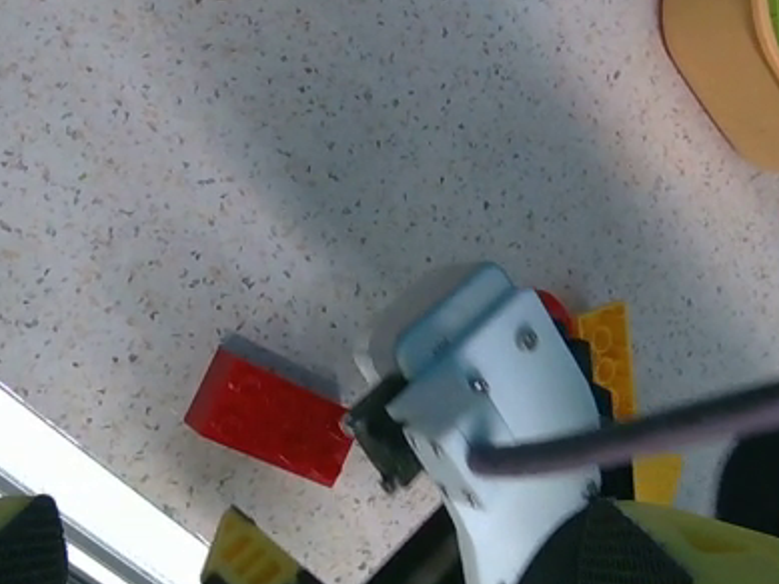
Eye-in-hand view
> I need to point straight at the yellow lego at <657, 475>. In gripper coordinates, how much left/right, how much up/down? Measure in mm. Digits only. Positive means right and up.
[166, -199]
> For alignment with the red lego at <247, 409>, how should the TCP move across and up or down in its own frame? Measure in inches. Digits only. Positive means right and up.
[-1.1, -4.4]
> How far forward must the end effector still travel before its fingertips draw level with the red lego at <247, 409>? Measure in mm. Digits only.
167
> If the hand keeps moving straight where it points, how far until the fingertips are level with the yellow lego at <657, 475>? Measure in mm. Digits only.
227
